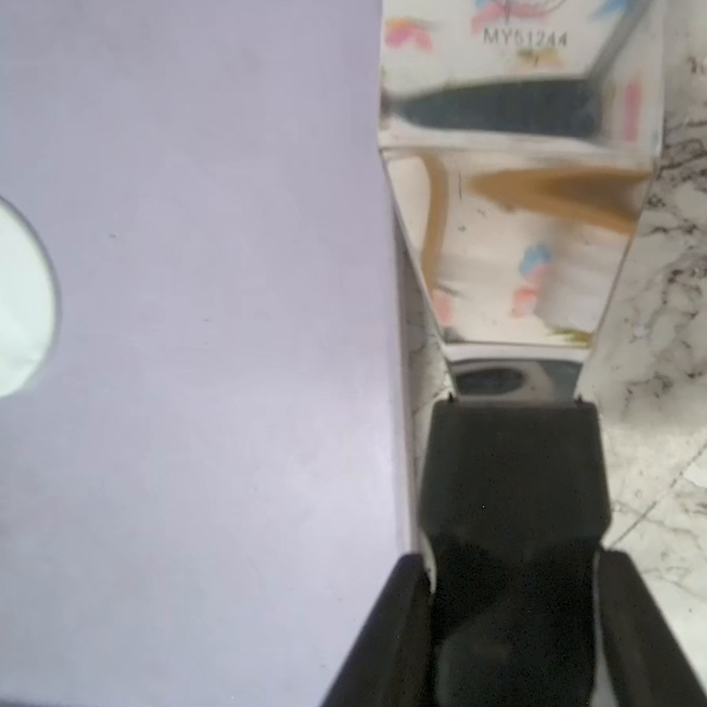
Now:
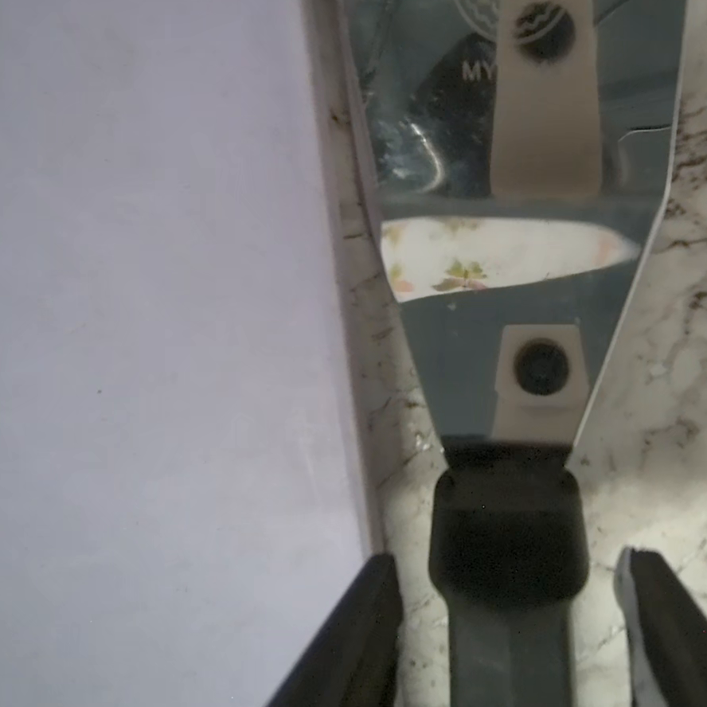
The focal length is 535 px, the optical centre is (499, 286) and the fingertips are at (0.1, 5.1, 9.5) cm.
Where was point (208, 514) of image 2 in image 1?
[279, 425]
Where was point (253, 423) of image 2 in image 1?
[321, 352]
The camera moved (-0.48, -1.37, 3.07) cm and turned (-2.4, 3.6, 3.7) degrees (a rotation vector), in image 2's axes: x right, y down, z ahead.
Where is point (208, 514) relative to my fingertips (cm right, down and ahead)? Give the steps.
Match in image 1: (279, 425)
Lens distortion: small
Corrected for the turn = (279, 425) rotated by (2.4, -3.6, -3.7) degrees = (250, 420)
Disparity in y = 420 - 514 = -94 px
Pixels from centre = 420 - 286 = 134 px
Depth = (focal length × move down - pixels from centre × move ahead) / disparity = (535 × (-1.37) - 134 × 3.07) / (-94) = (-732.95 - 411.38) / (-94) = -1144.33 / (-94) = 12.2 cm
Right of the camera ≈ -6.7 cm
Down from the camera ≈ 4.8 cm
Offset = (right, down, depth) - fingertips = (-6.7, 4.8, 12.2) - (0.1, 5.1, 9.5) = (-6.8, -0.3, 2.7) cm
Is that point where the fingertips would close? no
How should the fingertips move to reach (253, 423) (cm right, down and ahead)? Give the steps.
Match in image 1: (321, 352)
Lens distortion: small
Corrected for the turn = (321, 352) rotated by (2.4, -3.6, -3.7) degrees = (288, 343)
Disparity in y = 343 - 423 = -80 px
Pixels from centre = 343 - 286 = 57 px
Depth = (focal length × move down - pixels from centre × move ahead) / disparity = (535 × (-1.37) - 57 × 3.07) / (-80) = (-732.95 - 174.99) / (-80) = -907.94 / (-80) = 11.3 cm
Right of the camera ≈ -5.2 cm
Down from the camera ≈ 2.7 cm
Offset = (right, down, depth) - fingertips = (-5.2, 2.7, 11.3) - (0.1, 5.1, 9.5) = (-5.3, -2.4, 1.8) cm
Is that point where the fingertips would close? no
